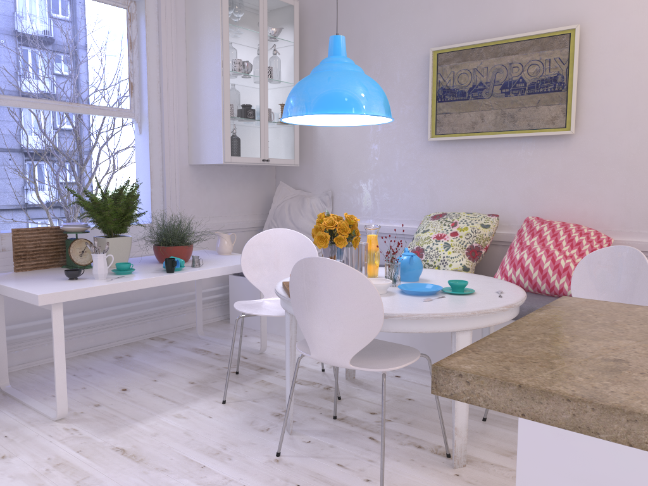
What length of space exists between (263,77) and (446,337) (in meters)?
2.36

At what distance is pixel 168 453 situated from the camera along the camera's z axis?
7.56 ft

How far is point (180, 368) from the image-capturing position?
132 inches

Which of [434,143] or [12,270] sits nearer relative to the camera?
[12,270]

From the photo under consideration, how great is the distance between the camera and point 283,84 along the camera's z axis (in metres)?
4.41

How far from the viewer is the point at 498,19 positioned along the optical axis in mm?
3625

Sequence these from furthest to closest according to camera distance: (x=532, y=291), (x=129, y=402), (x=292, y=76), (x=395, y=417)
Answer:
1. (x=292, y=76)
2. (x=532, y=291)
3. (x=129, y=402)
4. (x=395, y=417)

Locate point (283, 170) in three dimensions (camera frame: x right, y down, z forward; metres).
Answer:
(-0.35, -0.63, 4.91)

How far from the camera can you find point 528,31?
11.5 feet

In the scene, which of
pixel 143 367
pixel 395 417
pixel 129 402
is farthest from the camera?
pixel 143 367

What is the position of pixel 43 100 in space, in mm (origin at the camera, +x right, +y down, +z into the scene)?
(-1755, -894, 3517)

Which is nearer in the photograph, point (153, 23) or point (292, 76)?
point (153, 23)

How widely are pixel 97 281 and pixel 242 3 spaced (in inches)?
92.1

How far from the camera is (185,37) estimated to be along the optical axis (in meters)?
4.14

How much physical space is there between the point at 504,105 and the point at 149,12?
8.24 ft

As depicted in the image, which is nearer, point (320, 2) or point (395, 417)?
point (395, 417)

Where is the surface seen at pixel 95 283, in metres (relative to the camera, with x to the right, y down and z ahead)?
(-1.10, 0.20, 2.70)

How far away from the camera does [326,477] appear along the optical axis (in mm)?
2119

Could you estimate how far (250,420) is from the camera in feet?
8.60

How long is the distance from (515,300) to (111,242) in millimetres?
2164

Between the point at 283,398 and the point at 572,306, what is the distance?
194cm

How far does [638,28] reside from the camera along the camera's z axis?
314 cm

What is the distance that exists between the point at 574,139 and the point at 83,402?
10.3 ft
